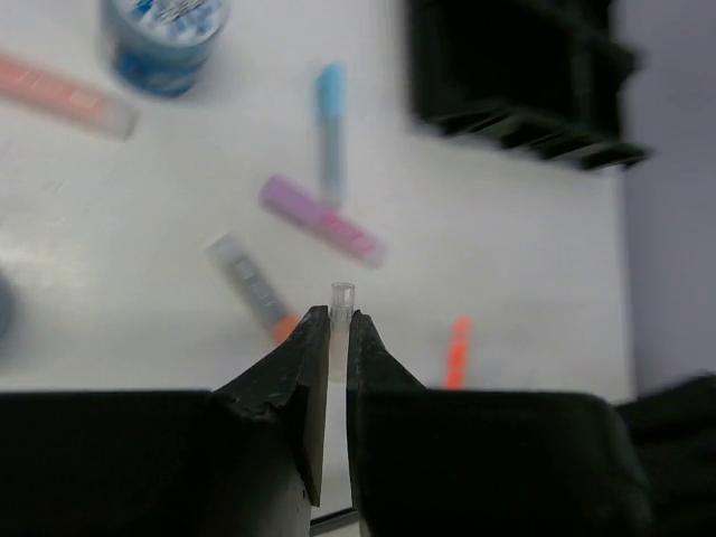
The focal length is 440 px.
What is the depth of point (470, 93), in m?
0.462
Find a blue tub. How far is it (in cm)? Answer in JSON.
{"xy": [168, 34], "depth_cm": 23.5}
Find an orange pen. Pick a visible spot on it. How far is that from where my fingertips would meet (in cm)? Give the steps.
Where the fingertips would meet: pixel (340, 321), depth ≈ 14.9 cm
Orange pen: pixel (67, 95), depth ≈ 25.5 cm
Forward = object depth - fingertip depth = 25.5 - 14.9 = 10.6 cm
Right of the fingertips ≈ -16.4 cm
Down from the fingertips ≈ -12.0 cm
Straight-line distance = √(forward² + right² + down²) = √(10.6² + (-16.4)² + (-12.0)²) = 22.9 cm
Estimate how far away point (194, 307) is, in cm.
29.6
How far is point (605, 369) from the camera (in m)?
0.573
